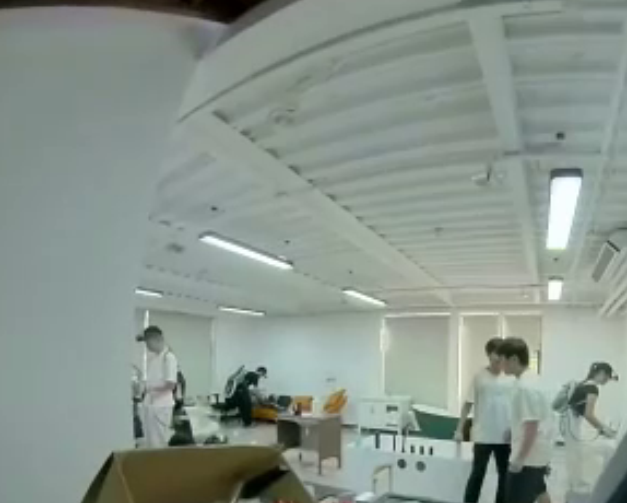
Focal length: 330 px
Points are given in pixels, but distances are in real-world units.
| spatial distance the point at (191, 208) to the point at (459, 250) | 2.858m |
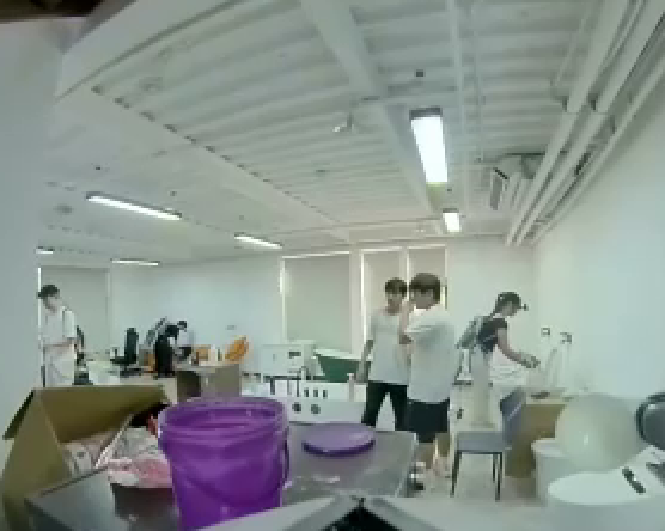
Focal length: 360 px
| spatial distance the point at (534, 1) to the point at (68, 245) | 5.513m |
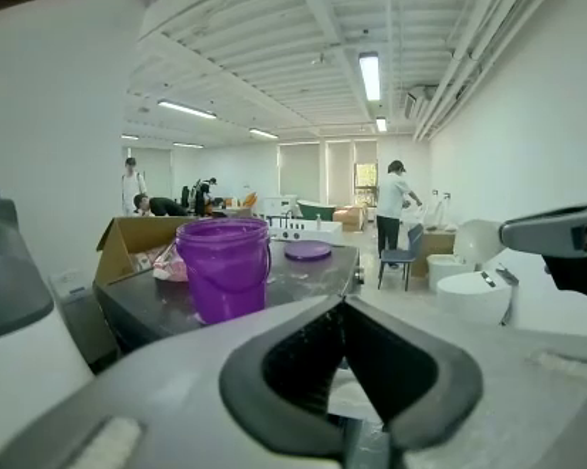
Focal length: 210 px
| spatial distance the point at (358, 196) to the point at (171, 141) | 4.432m |
